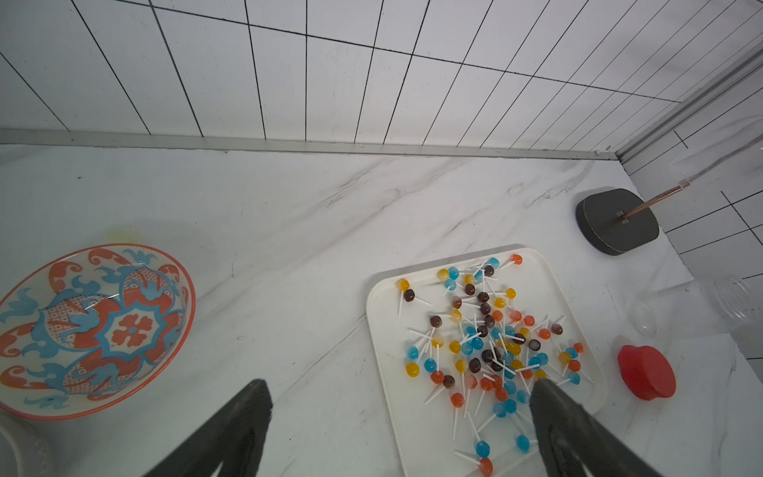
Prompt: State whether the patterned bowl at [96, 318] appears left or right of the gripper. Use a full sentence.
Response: For alignment with the patterned bowl at [96, 318], the direction of travel is left.

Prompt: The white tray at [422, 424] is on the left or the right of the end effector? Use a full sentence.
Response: Relative to the gripper, the white tray at [422, 424] is on the right.

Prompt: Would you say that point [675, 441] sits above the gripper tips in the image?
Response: No.

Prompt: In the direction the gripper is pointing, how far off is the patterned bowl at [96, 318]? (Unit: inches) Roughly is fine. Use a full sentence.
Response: The gripper's remaining advance to be level with the patterned bowl at [96, 318] is 4in.

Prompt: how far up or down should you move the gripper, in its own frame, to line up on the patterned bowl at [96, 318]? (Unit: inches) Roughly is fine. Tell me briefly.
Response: It's 3in down in the gripper's frame.

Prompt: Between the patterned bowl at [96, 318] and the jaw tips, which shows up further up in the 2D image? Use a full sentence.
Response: In the 2D image, the patterned bowl at [96, 318] appears further up.

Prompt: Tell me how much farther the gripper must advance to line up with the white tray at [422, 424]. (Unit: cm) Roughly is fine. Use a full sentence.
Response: Moving straight along its axis, the tool tip reaches the level of the white tray at [422, 424] after 11cm.

